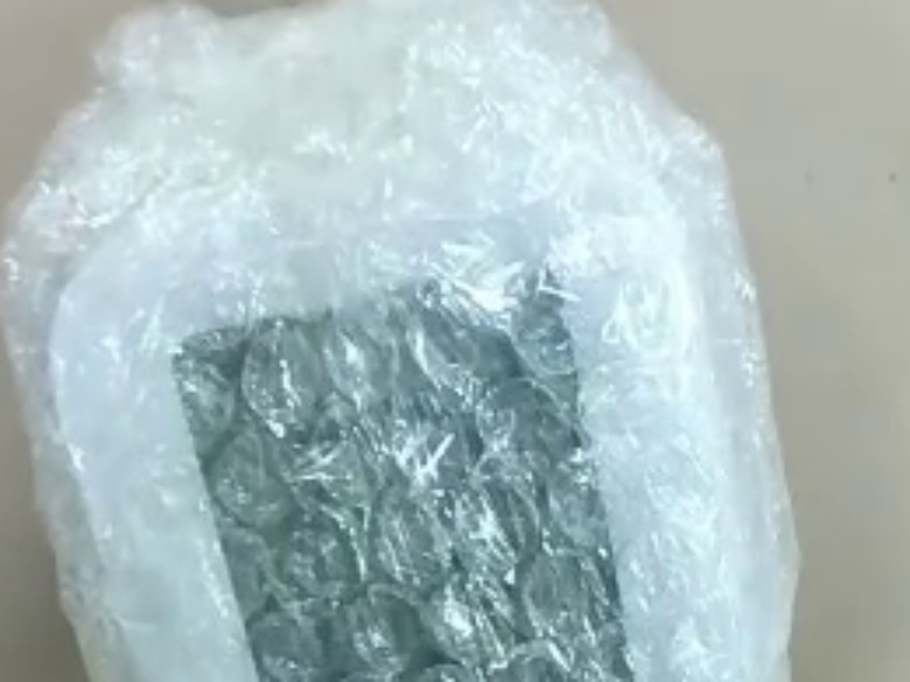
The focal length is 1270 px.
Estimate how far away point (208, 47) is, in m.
0.132
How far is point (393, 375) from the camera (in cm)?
12.8
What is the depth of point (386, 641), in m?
0.135
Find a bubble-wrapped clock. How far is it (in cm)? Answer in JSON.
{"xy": [379, 306], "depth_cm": 12.7}
